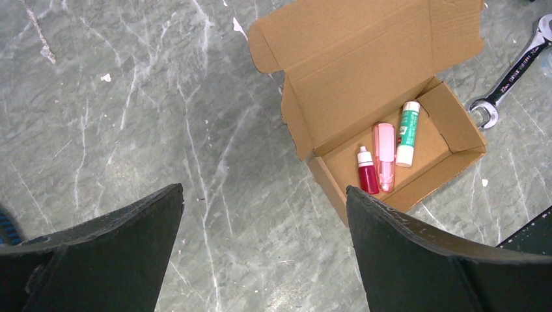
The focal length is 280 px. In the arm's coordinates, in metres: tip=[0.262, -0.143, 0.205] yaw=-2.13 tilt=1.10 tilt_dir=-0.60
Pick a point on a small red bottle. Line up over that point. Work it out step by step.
Small red bottle: at (366, 169)
Spot straight below the gripper: (255, 205)
Offset right in the image ≈ 0.130 m
Offset up in the image ≈ 0.043 m
Image right, in the arm's axes = (cos(yaw), sin(yaw)) = (cos(-2.13), sin(-2.13)) = (-0.531, -0.848)
Image up, in the arm's axes = (-sin(yaw), cos(yaw)) = (0.848, -0.531)
Move = offset right × image right + offset up × image up = 0.130 × (-0.531, -0.848) + 0.043 × (0.848, -0.531) = (-0.033, -0.133) m
Target = tip + move = (0.262, -0.143) + (-0.033, -0.133) = (0.229, -0.276) m
Length of the move = √((-0.033)² + (-0.133)²) = 0.137 m
Lined up already (within 0.02 m)? 0.137 ≥ 0.02, so no
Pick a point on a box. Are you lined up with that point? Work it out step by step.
Box: at (361, 51)
Spot straight below the gripper: (255, 205)
Offset right in the image ≈ 0.099 m
Offset up in the image ≈ 0.149 m
Image right, in the arm's axes = (cos(yaw), sin(yaw)) = (cos(-2.13), sin(-2.13)) = (-0.531, -0.848)
Image up, in the arm's axes = (-sin(yaw), cos(yaw)) = (0.848, -0.531)
Move = offset right × image right + offset up × image up = 0.099 × (-0.531, -0.848) + 0.149 × (0.848, -0.531) = (0.074, -0.163) m
Target = tip + move = (0.262, -0.143) + (0.074, -0.163) = (0.336, -0.306) m
Length of the move = √(0.074² + (-0.163)²) = 0.179 m
Lined up (within 0.02 m)? 0.179 ≥ 0.02, so no
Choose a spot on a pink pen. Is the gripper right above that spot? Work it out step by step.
Pink pen: at (384, 129)
Spot straight below the gripper: (255, 205)
Offset right in the image ≈ 0.157 m
Offset up in the image ≈ 0.095 m
Image right, in the arm's axes = (cos(yaw), sin(yaw)) = (cos(-2.13), sin(-2.13)) = (-0.531, -0.848)
Image up, in the arm's axes = (-sin(yaw), cos(yaw)) = (0.848, -0.531)
Move = offset right × image right + offset up × image up = 0.157 × (-0.531, -0.848) + 0.095 × (0.848, -0.531) = (-0.003, -0.184) m
Target = tip + move = (0.262, -0.143) + (-0.003, -0.184) = (0.259, -0.327) m
Length of the move = √((-0.003)² + (-0.184)²) = 0.184 m
Lined up (within 0.02 m)? 0.184 ≥ 0.02, so no
